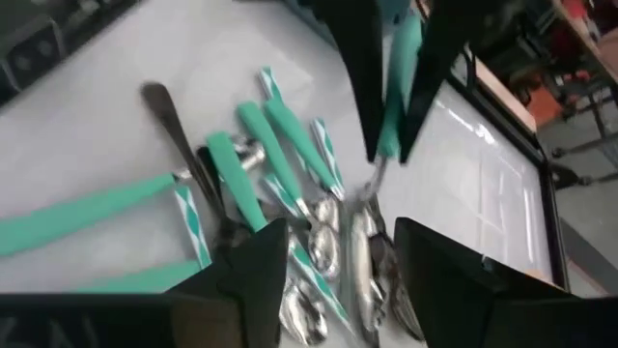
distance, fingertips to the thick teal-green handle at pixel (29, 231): 0.194 m
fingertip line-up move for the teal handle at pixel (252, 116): 0.067 m left, 0.003 m up
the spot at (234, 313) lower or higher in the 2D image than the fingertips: lower
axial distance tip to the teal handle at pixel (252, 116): 0.204 m
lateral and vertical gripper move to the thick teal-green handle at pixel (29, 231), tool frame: 0.179 m left, 0.040 m down
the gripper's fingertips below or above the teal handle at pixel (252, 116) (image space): below
